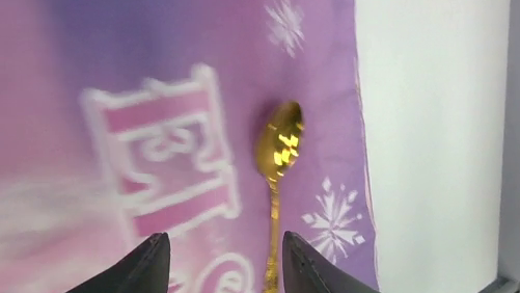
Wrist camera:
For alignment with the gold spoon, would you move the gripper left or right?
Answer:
Right
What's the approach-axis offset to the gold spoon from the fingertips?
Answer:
10.0 cm
